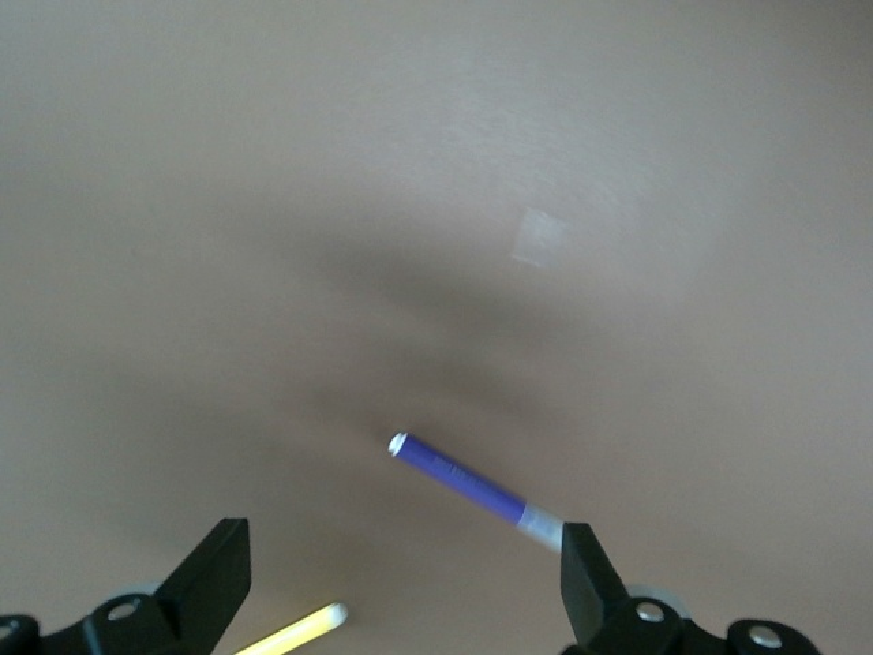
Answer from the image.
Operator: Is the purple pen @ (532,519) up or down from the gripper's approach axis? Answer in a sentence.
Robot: In the gripper's own frame, pointing straight at the purple pen @ (532,519) requires the gripper to move down.
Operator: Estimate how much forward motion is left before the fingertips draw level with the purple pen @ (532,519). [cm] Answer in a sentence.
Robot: To be level with the purple pen @ (532,519), the gripper must still advance 18.4 cm.
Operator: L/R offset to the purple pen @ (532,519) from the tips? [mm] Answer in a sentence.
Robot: Compared with the fingertips, the purple pen @ (532,519) sits off to the side by 72 mm right.
